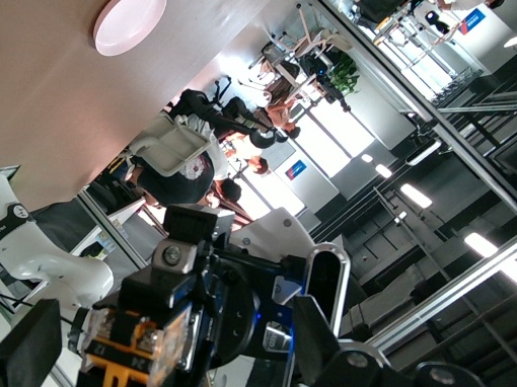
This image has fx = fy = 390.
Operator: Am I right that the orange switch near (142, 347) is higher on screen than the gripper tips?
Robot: no
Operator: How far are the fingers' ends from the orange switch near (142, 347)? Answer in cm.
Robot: 3.0
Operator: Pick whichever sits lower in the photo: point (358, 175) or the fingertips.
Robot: the fingertips
